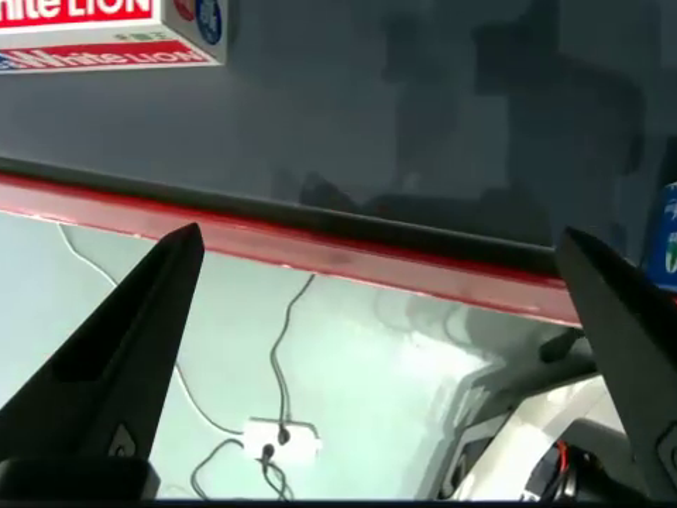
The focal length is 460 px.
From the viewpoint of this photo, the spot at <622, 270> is 4.1 inches away.
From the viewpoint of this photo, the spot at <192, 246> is 5.2 inches away.
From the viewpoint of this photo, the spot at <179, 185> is 8.0 inches away.
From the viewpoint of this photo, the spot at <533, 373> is 40.7 inches away.
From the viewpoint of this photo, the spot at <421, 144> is 7.0 inches away.
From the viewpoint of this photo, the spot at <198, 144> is 7.9 inches away.
